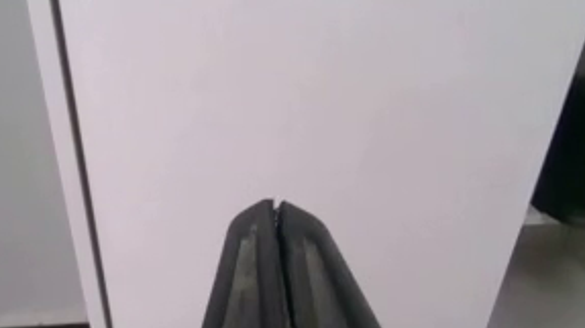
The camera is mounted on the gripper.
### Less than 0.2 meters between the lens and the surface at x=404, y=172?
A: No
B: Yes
A: No

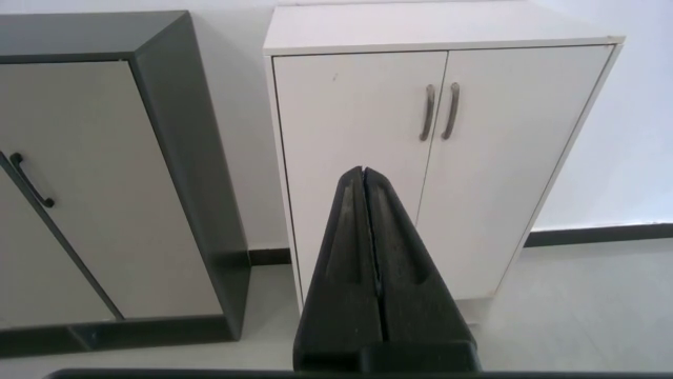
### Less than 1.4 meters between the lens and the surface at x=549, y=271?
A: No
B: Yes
B: Yes

